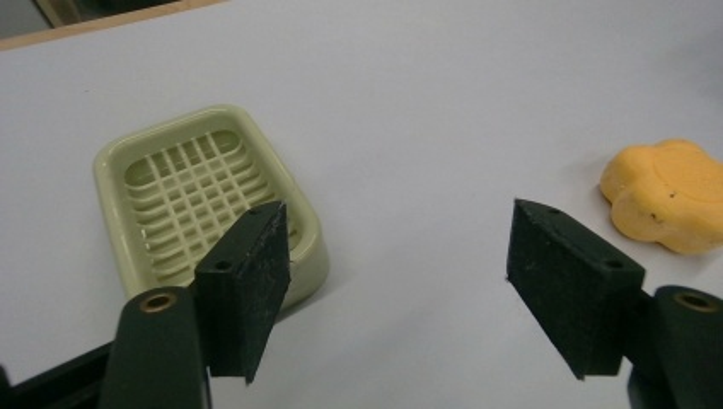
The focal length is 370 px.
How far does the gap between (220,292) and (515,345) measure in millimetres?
147

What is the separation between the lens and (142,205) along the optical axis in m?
0.192

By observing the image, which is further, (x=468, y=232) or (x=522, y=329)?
(x=468, y=232)

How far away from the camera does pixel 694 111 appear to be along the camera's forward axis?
0.887 ft

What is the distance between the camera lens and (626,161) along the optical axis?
0.652 ft

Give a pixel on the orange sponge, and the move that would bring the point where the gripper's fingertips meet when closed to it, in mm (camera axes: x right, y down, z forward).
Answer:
[670, 195], offset (142, -12, 67)

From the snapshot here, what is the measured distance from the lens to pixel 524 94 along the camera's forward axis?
0.280 metres

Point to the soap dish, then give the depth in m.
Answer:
[210, 205], 0.195 m

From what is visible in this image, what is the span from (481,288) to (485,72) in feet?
0.621

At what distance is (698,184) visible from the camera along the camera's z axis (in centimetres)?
18.4

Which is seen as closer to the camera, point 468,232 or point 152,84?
point 468,232

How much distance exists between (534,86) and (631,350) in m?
0.263

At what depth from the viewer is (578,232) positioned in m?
0.082

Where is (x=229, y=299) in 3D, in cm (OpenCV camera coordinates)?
(-2.5, 1.7, 6.8)

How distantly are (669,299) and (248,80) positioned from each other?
11.24 inches

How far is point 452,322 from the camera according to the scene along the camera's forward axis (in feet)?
0.573

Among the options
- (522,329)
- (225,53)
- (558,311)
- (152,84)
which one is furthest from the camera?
(225,53)

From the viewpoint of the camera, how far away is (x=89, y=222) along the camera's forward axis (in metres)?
0.206

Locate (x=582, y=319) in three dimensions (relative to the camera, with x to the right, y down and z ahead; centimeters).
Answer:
(4.4, 2.3, 7.3)
